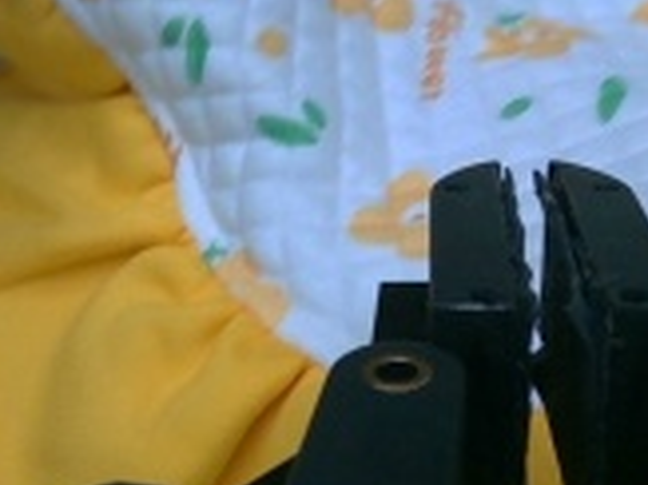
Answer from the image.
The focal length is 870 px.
point (411, 347) depth: 7 centimetres
distance camera to point (149, 184): 21 centimetres
closest to lens, point (646, 355) or point (208, 77): point (646, 355)
